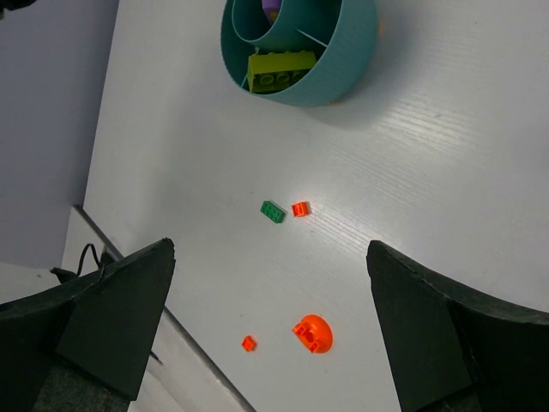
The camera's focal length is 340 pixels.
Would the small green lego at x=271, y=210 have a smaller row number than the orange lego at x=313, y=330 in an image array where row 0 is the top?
Yes
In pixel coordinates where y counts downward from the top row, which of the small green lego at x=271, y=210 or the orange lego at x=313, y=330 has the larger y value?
The orange lego
